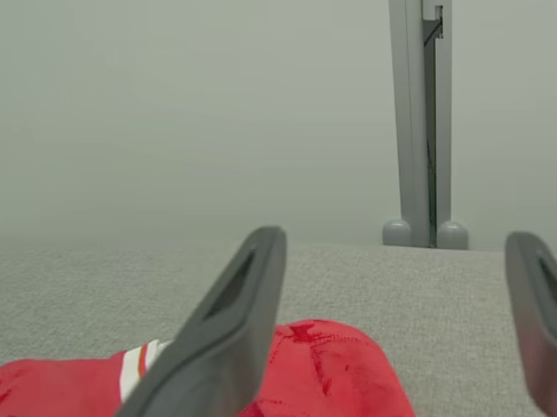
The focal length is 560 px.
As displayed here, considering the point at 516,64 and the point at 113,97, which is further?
the point at 113,97

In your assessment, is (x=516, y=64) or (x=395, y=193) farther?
(x=395, y=193)

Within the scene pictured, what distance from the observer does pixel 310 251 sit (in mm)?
426

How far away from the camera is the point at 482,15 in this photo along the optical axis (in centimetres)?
55.4

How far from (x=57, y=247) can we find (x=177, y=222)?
32.4 centimetres

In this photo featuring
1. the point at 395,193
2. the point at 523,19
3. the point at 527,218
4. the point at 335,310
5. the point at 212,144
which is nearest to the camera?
the point at 335,310

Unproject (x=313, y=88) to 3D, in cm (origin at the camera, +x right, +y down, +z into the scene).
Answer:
(4.2, -14.1, 66.0)

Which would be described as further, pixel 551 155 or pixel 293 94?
pixel 293 94

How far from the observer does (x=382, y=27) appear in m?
0.600

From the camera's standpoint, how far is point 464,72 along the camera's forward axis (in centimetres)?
58.6

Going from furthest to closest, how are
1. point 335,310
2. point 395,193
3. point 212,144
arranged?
1. point 212,144
2. point 395,193
3. point 335,310

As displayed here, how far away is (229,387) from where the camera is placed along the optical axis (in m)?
0.082

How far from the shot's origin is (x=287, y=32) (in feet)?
2.109

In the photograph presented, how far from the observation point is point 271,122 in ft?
2.301

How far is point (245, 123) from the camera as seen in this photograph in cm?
71.5

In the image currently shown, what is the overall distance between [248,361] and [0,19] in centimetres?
81.3

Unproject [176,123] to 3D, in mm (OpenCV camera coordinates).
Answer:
(-125, -107, 752)

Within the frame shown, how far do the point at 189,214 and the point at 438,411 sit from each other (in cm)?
60.3

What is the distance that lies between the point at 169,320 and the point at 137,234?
1.731ft

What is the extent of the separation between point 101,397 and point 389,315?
154mm

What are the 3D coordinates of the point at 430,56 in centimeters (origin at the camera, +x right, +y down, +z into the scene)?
(16.9, -17.2, 60.8)

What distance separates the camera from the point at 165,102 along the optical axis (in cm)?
74.4

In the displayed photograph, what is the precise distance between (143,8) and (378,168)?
0.331 m
